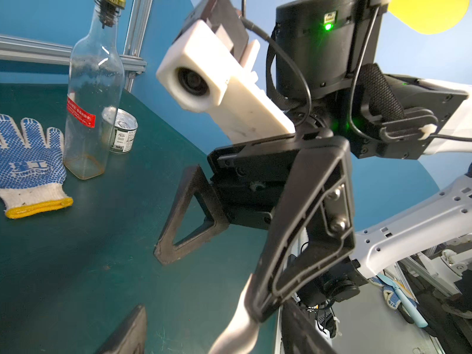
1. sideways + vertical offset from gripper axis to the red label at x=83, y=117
Shift 18.5 centimeters to the left and 5.1 centimeters up.
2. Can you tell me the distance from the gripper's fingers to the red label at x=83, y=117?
It's 30.3 centimeters.
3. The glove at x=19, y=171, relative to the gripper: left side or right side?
left
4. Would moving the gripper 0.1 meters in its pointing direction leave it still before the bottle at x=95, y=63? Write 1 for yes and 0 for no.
1
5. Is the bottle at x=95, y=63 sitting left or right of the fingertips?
Confirmed: left.
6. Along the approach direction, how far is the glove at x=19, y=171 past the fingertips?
I'd say 21.1 centimeters.
